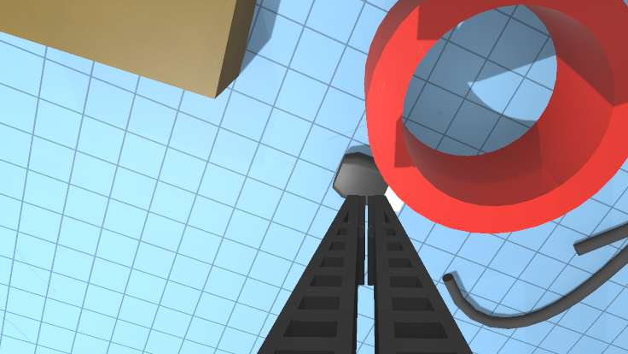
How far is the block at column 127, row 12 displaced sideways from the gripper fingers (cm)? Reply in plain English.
The TCP must translate sideways to align with the block at column 127, row 12, by 8.4 cm to the left.
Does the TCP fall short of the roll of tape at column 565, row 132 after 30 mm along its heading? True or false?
True.
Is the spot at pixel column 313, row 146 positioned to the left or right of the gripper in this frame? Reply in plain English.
The lateral correction needed for the spot at pixel column 313, row 146 is to the left.
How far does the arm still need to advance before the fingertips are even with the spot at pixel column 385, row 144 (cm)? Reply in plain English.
For the fingertips to be even with the spot at pixel column 385, row 144, the arm must advance 3.0 cm.
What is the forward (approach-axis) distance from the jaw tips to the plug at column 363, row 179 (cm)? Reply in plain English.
Along where the gripper points, the separation between its tips and the plug at column 363, row 179 is 6.7 cm.
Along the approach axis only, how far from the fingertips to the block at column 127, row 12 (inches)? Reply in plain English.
The approach-axis offset between the TCP and the block at column 127, row 12 is 1.6 in.
